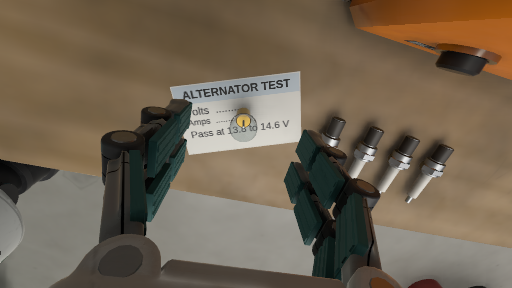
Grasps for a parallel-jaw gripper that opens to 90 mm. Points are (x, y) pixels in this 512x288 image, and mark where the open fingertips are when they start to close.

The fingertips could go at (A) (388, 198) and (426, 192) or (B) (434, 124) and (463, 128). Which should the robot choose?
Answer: A

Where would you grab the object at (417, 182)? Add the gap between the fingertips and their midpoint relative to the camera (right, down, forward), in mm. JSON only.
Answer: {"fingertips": [[406, 163], [446, 167]], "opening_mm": 54, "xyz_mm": [206, 26, 264]}

